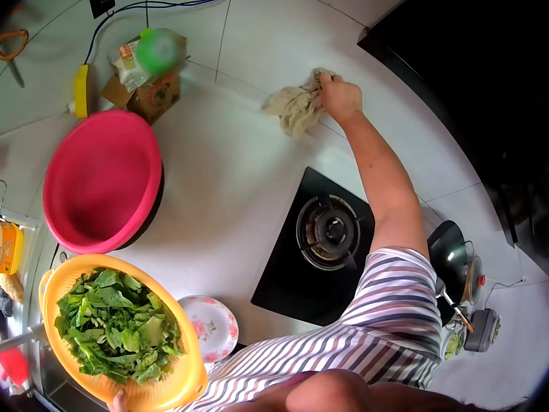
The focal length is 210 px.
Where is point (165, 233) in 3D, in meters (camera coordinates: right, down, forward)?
(-0.257, 0.065, 0.449)

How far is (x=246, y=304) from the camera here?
0.468m

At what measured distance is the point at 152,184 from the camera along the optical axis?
0.333 meters

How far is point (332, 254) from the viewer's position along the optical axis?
0.554m

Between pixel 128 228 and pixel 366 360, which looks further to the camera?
pixel 128 228

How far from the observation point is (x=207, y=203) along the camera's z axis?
49.0cm

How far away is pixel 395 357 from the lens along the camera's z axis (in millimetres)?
129

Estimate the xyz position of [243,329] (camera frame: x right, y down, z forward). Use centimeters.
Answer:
(-7.5, 30.1, 44.7)

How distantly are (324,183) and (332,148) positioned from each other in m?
0.120

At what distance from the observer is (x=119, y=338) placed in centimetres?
21.4

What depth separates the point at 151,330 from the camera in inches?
9.54

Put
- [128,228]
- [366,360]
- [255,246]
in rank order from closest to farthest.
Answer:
[366,360]
[128,228]
[255,246]

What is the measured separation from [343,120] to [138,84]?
1.518 ft

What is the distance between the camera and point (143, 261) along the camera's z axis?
1.392 feet

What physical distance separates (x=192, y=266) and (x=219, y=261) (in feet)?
0.221

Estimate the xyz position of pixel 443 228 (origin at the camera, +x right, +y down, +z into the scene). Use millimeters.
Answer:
(633, 84, 599)

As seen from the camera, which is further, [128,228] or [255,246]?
[255,246]

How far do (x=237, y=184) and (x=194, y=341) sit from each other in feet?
1.237

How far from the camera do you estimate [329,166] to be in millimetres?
617

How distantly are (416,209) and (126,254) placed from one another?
60.6 cm

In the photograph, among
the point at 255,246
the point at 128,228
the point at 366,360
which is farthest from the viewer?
the point at 255,246

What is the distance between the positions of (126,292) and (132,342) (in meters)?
0.090
